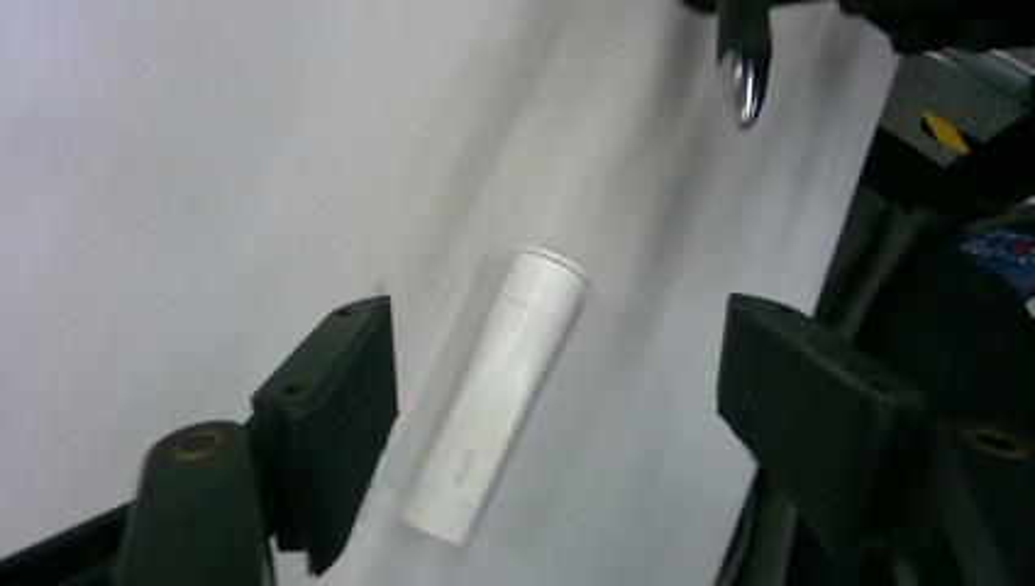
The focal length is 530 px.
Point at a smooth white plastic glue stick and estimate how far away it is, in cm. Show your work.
Pixel: (545, 286)
Opposite edges: (433, 533), (558, 256)
Span in the image = sqrt((558 - 433)**2 + (533 - 256)**2) = 304 px
Physical span ~ 8.7 cm
Distance = focal length * physical span / span in the image = 530 * 8.7 / 304 = 15.2 cm
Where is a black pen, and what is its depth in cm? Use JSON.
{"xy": [743, 67], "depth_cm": 10.9}
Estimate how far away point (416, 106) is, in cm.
18.8
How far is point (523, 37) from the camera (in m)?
0.20
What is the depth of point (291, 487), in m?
0.07
